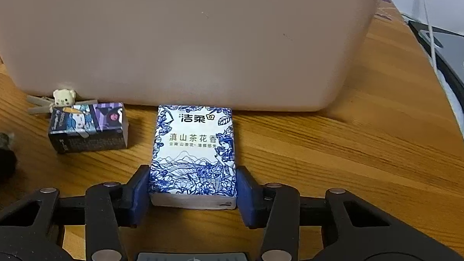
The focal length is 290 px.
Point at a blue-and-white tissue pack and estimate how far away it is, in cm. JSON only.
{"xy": [192, 167], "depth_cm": 13.5}
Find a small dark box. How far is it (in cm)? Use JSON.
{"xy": [80, 127], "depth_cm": 16.7}
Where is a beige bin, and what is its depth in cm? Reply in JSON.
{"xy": [237, 12], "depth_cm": 14.2}
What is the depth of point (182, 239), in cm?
14.1
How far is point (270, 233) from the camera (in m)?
0.068
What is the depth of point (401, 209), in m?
0.148
